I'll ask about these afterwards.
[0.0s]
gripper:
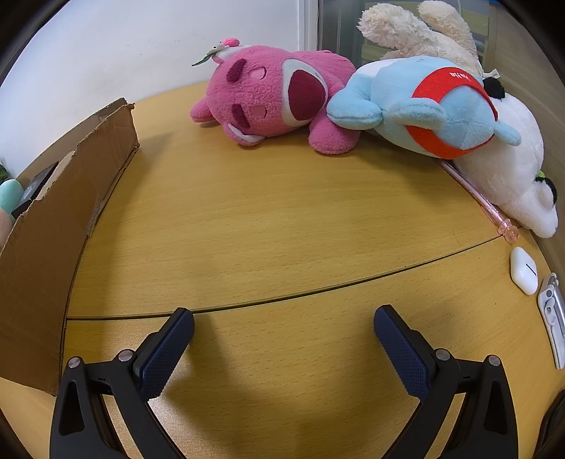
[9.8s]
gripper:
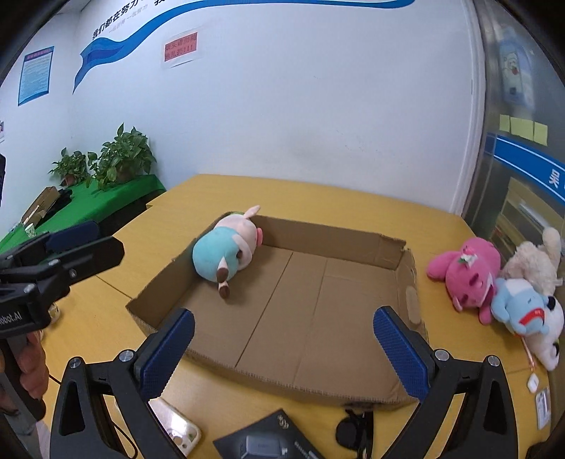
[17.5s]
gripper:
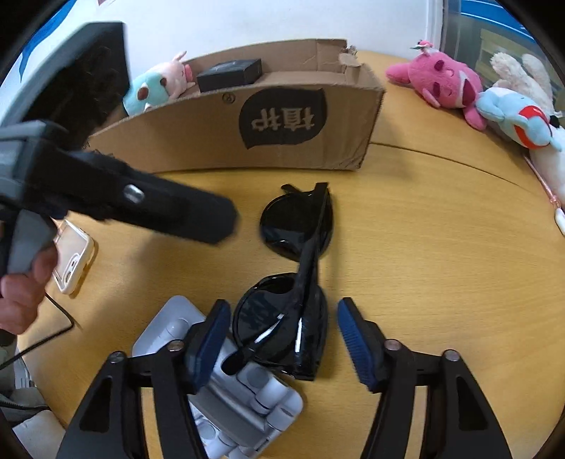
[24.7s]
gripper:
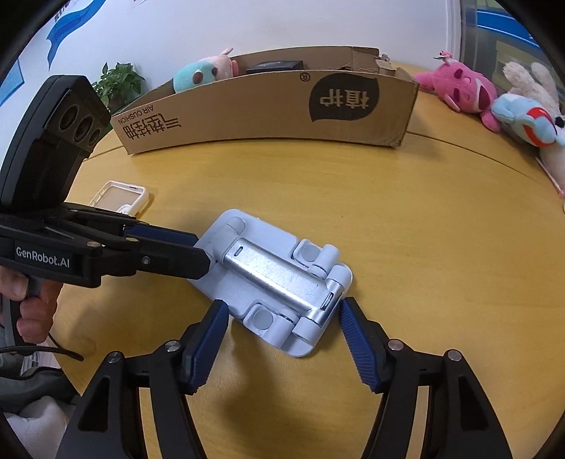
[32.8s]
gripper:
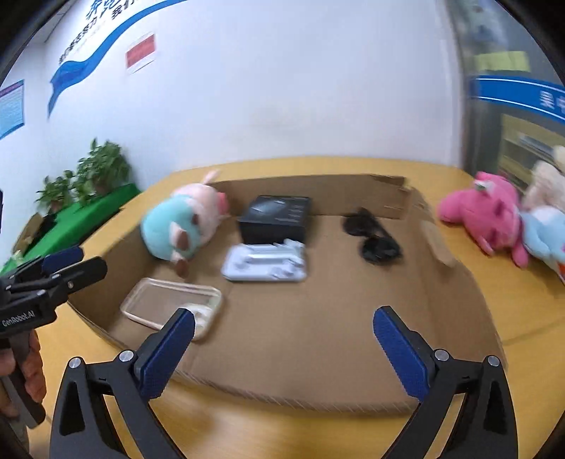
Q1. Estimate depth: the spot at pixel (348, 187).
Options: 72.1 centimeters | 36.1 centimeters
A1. 36.1 centimeters

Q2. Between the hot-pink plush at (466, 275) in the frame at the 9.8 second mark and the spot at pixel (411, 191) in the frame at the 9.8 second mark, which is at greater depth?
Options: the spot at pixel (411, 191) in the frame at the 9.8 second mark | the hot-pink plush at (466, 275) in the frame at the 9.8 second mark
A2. the spot at pixel (411, 191) in the frame at the 9.8 second mark

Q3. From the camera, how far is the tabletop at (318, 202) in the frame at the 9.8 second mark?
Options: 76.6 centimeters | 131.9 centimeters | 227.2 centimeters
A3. 76.6 centimeters

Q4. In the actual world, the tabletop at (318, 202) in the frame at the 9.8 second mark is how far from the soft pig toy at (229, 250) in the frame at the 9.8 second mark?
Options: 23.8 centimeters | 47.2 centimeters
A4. 47.2 centimeters

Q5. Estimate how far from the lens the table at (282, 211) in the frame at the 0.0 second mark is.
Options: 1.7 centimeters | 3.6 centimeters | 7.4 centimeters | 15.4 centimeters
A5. 15.4 centimeters

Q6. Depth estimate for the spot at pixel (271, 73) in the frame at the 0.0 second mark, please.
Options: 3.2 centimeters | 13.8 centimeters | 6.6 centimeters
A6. 13.8 centimeters

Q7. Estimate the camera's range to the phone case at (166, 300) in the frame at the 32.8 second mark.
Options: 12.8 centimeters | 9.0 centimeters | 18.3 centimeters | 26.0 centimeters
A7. 26.0 centimeters

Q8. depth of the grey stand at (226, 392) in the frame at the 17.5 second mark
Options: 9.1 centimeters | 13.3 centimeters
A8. 9.1 centimeters

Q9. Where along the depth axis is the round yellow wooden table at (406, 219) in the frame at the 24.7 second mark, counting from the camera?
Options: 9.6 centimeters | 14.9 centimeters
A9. 14.9 centimeters

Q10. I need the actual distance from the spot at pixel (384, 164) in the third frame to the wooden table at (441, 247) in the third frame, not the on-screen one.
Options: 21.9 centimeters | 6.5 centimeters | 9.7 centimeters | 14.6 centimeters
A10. 9.7 centimeters

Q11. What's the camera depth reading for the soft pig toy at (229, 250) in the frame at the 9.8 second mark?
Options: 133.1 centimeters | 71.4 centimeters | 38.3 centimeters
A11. 38.3 centimeters

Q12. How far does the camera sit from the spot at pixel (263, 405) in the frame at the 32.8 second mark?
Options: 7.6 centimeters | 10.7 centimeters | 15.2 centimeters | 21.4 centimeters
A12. 15.2 centimeters

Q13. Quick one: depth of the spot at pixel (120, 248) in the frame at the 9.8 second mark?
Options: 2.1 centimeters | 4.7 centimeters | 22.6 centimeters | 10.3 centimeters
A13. 10.3 centimeters

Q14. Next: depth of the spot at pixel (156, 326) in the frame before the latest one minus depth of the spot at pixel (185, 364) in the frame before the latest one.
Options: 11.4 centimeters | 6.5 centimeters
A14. 6.5 centimeters

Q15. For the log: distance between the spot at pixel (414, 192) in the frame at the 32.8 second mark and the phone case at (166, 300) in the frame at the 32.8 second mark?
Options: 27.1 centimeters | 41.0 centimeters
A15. 41.0 centimeters

